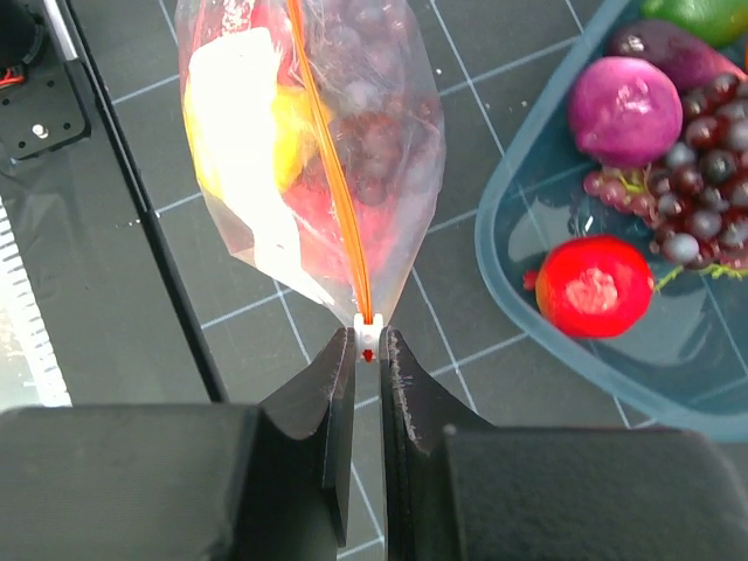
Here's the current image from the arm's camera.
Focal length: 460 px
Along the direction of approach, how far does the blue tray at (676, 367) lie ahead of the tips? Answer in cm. 10.1 cm
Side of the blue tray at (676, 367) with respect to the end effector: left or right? right
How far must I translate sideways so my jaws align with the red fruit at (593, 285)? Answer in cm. 14.6 cm right
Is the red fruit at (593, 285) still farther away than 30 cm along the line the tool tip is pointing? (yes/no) no
